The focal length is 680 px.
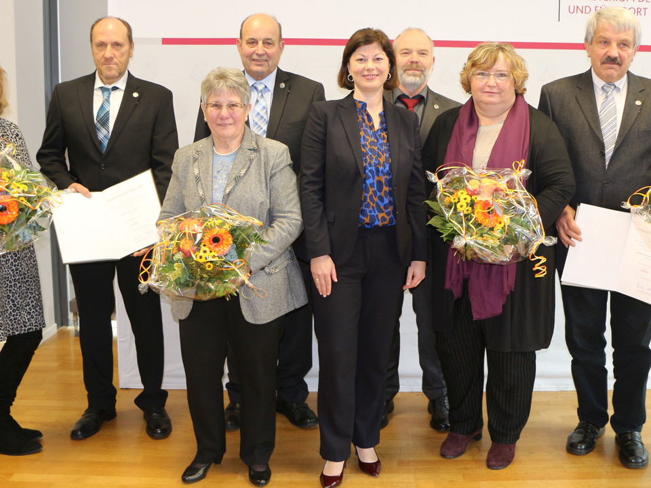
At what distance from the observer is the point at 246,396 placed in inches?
118

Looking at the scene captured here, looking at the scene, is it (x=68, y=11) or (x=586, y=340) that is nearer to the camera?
(x=586, y=340)

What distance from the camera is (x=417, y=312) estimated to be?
377cm

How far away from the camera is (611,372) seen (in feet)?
14.4

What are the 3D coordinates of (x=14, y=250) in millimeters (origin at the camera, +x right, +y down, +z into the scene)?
(-1374, 29, 3090)

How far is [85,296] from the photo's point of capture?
3587 mm

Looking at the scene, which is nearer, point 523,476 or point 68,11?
point 523,476

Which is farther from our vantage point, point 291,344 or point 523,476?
point 291,344

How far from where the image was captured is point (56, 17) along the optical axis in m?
5.38

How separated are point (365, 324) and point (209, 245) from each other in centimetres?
79

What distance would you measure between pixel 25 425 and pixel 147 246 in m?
1.32

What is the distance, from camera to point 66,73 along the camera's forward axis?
545cm

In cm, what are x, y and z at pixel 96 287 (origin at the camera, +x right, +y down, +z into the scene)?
(-118, 22, 359)

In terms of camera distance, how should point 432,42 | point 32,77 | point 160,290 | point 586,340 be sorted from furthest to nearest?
point 32,77 → point 432,42 → point 586,340 → point 160,290

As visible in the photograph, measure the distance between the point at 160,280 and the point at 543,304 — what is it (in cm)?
164

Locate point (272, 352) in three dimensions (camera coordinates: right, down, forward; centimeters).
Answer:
(-23, 47, 295)

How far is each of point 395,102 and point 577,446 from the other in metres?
1.99

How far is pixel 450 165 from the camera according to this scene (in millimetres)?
2929

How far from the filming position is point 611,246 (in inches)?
117

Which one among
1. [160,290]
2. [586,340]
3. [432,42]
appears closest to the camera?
[160,290]

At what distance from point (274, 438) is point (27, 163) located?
173 cm

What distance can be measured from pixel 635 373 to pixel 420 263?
1201mm

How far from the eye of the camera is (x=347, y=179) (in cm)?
279
